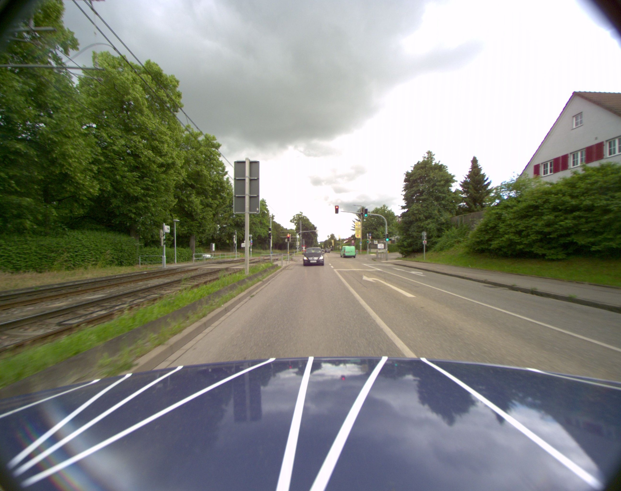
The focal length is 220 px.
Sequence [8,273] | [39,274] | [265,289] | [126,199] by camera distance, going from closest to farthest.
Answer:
[265,289] < [8,273] < [39,274] < [126,199]

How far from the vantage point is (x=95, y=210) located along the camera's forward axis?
1667cm

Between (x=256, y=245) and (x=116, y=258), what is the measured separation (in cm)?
5238

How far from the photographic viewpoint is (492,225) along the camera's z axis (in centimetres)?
1298

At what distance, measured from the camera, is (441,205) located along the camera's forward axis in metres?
24.1

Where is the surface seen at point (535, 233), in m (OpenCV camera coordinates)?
(10.76, -0.68, 10.47)

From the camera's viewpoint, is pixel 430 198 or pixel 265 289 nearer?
pixel 265 289

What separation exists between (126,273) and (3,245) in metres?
4.62

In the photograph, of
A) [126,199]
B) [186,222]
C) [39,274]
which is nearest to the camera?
[39,274]

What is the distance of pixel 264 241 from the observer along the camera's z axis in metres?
70.9

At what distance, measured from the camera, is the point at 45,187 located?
1369cm

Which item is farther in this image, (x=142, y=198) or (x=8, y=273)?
(x=142, y=198)

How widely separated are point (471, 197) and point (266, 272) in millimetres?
29712

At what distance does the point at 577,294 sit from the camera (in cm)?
714

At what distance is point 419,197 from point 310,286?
21704mm

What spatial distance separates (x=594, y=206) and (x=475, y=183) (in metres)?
24.0

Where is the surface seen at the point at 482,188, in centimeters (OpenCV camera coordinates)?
(2187, -764, 2796)

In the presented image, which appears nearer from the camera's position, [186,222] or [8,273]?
[8,273]

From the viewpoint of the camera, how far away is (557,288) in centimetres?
802

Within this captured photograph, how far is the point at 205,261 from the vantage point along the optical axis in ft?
85.5

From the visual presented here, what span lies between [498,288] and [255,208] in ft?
35.3

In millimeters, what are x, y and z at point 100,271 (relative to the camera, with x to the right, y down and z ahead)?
(-12412, 1399, 12792)

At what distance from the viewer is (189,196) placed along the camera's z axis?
22.8 meters
